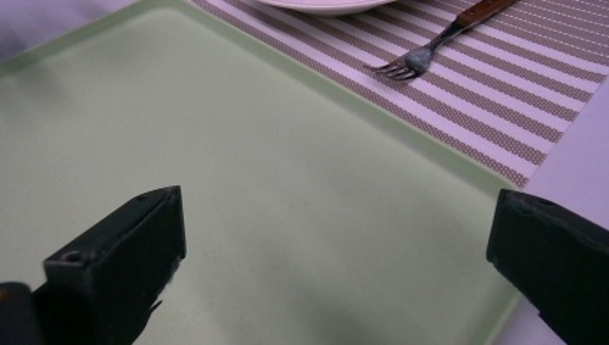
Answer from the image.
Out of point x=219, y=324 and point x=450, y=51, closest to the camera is point x=219, y=324.
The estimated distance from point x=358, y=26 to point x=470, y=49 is 93 mm.
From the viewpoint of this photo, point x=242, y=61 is 249 mm away.
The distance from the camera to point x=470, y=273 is 142 mm.
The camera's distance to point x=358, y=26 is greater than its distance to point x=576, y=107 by 72 mm.
